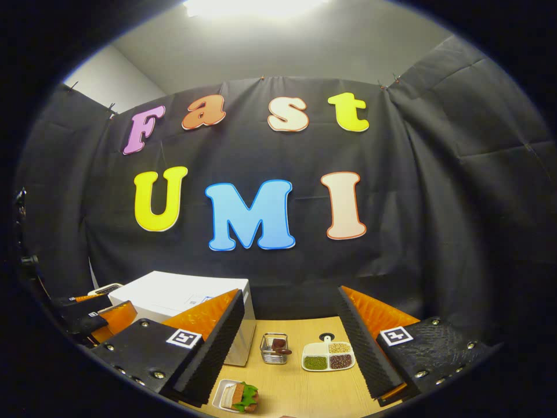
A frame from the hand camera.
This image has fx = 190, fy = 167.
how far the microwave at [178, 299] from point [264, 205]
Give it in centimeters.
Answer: ~47.2 cm
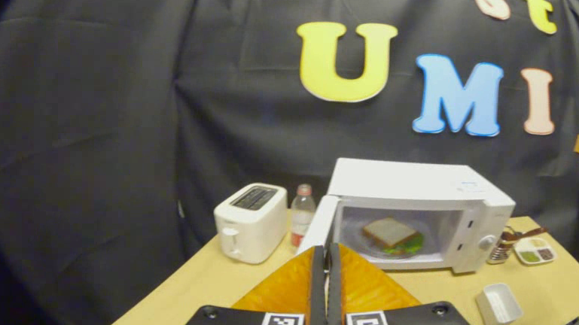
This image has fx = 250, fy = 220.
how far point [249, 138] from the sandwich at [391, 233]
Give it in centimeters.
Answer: ~59.3 cm
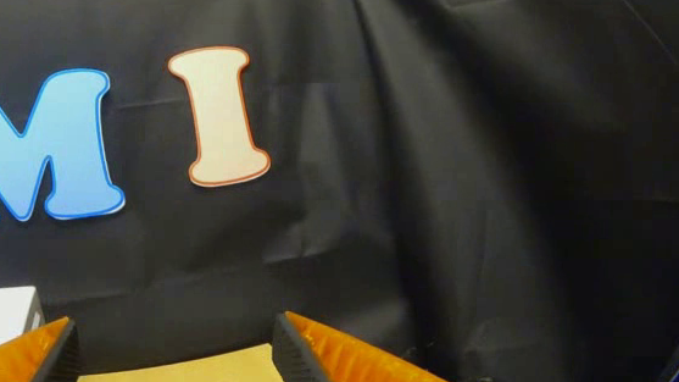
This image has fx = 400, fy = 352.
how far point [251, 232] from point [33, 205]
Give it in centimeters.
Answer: ~40.4 cm
